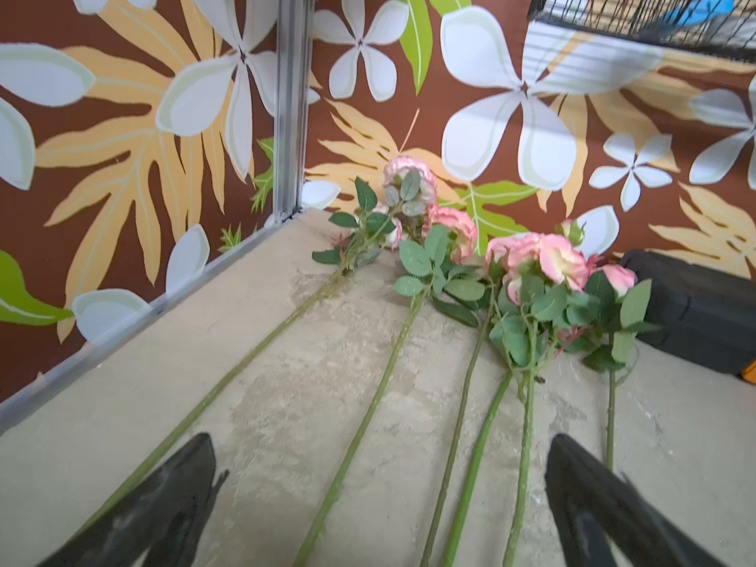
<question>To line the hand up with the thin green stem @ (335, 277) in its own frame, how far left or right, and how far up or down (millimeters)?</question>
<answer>In the end effector's frame, pointing the fingers straight at the thin green stem @ (335, 277) calls for a shift of 52 mm left and 96 mm down.</answer>
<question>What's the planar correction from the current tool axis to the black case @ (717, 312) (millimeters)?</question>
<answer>The in-plane displacement from the gripper axis to the black case @ (717, 312) amounts to 346 mm right and 108 mm down.</answer>
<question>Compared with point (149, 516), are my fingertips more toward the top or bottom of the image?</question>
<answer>The fingertips are nearer the top of the image than point (149, 516).</answer>
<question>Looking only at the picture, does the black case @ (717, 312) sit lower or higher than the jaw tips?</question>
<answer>The black case @ (717, 312) is higher in the picture.</answer>
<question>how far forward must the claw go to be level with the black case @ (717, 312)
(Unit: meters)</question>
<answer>Around 0.223 m to go.</answer>
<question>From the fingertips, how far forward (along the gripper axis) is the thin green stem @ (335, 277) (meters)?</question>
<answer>About 0.271 m along the axis.</answer>
